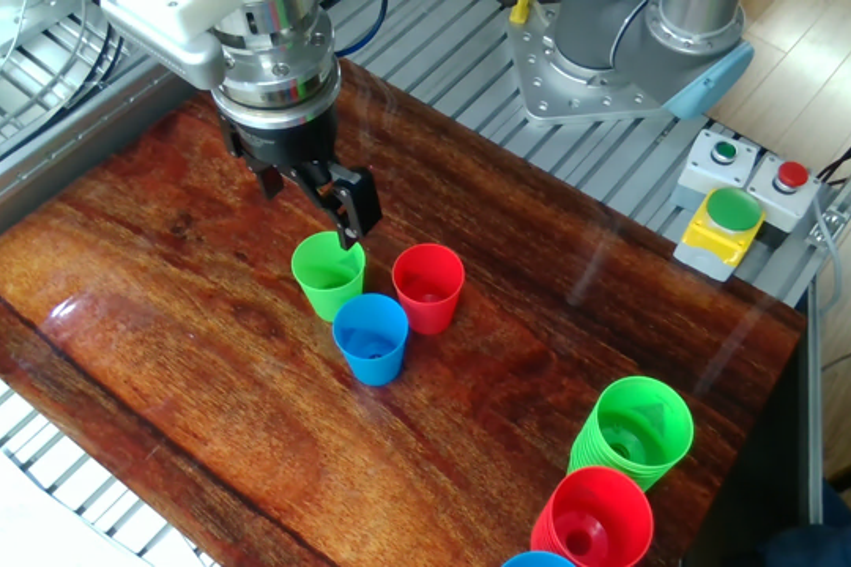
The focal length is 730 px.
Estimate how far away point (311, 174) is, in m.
0.559
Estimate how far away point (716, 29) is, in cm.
80.5
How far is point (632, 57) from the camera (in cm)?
90.3
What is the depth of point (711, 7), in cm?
77.7
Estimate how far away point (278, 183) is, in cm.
65.6
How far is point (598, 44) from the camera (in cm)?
93.8
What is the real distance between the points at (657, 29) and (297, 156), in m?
0.513
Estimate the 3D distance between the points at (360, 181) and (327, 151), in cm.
3.3
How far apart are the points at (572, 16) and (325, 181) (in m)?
0.535
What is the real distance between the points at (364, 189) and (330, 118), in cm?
6.0
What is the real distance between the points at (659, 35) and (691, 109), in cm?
10.0
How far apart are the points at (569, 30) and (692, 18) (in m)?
0.204
